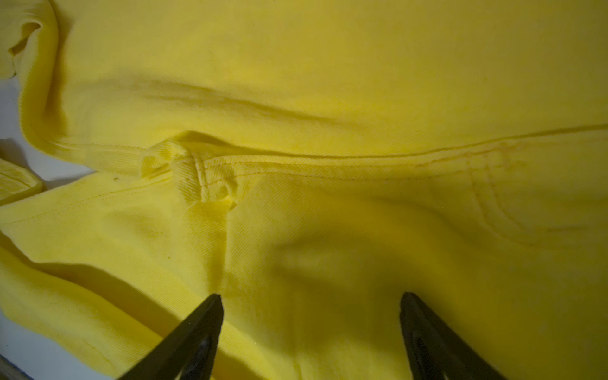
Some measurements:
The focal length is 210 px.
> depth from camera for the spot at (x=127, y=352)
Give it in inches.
5.5 in
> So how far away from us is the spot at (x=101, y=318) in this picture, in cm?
14.9 cm
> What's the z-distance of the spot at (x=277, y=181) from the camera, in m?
0.111 m
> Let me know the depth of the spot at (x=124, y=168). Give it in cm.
14.8 cm
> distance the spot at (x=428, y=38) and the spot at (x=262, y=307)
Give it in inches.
5.7 in
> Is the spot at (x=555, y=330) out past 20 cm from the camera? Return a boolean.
False
